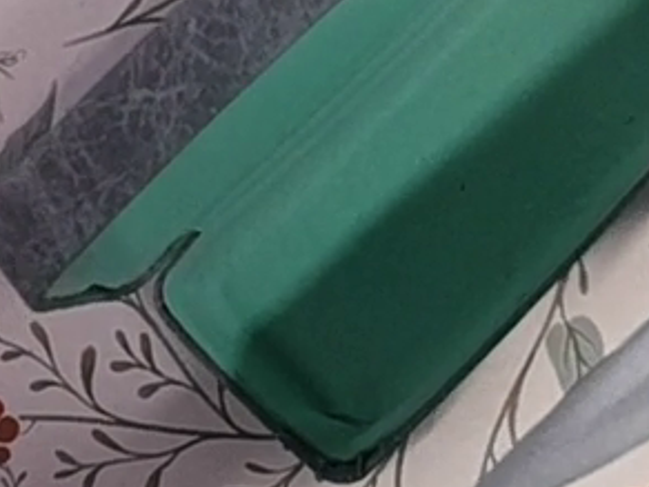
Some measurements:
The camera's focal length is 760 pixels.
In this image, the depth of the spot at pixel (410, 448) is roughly 0.186 m.
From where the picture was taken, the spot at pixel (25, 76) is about 0.193 m away.
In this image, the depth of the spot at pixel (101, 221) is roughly 0.103 m.
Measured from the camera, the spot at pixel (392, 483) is 0.186 m away.
